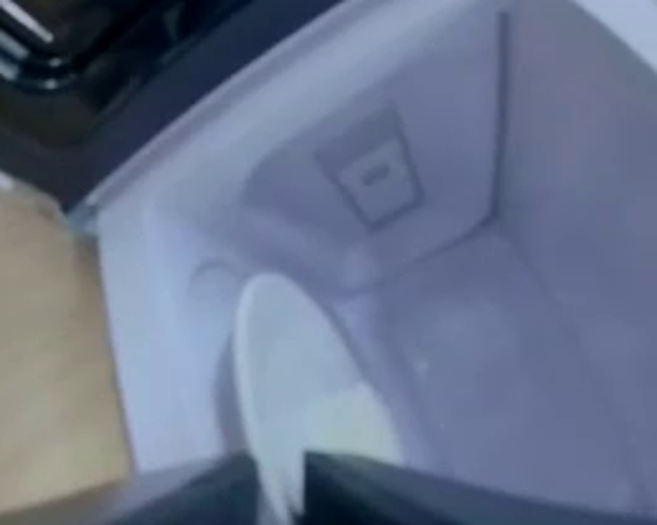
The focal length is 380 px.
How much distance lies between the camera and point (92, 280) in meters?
0.152

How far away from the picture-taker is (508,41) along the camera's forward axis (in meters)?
0.145

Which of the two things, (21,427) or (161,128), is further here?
(161,128)

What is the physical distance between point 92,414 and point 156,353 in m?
0.034

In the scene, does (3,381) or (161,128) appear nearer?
(3,381)

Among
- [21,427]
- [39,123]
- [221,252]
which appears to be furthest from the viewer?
[221,252]

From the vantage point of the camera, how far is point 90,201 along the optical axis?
0.491ft

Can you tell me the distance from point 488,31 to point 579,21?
3.9cm

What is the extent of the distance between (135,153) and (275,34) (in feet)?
0.242

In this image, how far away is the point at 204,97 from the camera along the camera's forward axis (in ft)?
0.446

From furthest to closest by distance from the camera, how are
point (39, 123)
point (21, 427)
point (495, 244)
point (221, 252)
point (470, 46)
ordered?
point (495, 244) > point (221, 252) > point (470, 46) > point (39, 123) > point (21, 427)

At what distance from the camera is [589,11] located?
0.104 meters

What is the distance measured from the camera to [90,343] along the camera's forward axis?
0.135m

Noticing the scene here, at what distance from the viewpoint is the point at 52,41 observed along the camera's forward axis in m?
0.101

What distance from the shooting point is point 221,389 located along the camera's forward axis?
135 mm

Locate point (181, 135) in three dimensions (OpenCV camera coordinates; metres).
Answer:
(-0.060, -0.053, 0.145)

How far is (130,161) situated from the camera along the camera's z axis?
0.474 feet

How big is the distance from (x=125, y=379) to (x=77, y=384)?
0.019 m

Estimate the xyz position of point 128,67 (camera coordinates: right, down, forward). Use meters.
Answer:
(-0.070, -0.071, 0.116)

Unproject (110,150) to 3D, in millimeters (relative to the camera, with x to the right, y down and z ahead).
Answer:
(-88, -46, 137)

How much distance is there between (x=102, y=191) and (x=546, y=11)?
19.2 cm

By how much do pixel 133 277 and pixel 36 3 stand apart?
0.109m

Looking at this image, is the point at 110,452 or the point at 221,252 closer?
the point at 110,452
